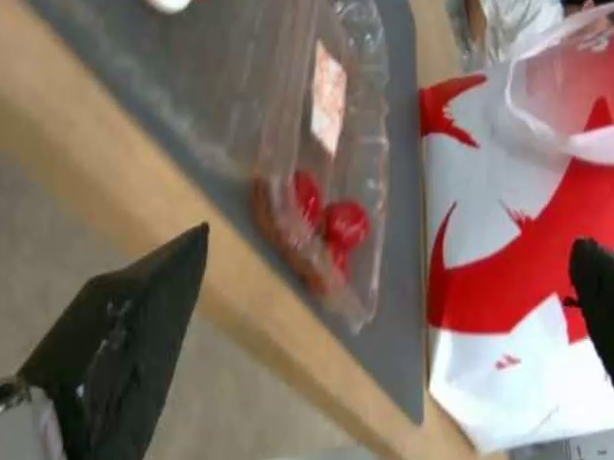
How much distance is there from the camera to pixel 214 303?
21.0 centimetres

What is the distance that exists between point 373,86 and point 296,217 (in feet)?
0.50

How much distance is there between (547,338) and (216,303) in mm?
301

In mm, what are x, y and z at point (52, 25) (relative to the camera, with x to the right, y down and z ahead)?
(-79, -48, 156)

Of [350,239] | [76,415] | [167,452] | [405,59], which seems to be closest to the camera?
[76,415]

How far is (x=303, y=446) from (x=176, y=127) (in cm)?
154.0

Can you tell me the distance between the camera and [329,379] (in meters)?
0.28

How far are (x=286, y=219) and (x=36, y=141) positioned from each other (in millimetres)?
93

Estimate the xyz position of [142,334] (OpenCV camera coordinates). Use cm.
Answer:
(-3.1, 1.5, 9.4)

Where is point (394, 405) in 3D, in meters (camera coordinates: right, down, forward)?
(0.068, 0.101, 0.355)

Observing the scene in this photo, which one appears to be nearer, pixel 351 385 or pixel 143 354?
pixel 143 354

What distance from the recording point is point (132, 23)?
7.24 inches

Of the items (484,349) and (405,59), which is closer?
(484,349)

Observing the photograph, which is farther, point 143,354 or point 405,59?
point 405,59

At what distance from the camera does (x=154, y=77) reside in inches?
7.47

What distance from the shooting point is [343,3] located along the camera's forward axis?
357 millimetres

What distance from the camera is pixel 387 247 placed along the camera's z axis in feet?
1.27

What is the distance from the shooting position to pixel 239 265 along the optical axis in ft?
0.72

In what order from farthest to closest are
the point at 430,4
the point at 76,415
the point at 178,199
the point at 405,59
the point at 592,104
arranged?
the point at 430,4, the point at 405,59, the point at 592,104, the point at 178,199, the point at 76,415

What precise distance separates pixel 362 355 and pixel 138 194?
0.611 feet

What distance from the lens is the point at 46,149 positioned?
0.503 ft

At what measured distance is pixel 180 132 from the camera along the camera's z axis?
198mm

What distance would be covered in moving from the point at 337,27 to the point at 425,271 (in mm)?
213
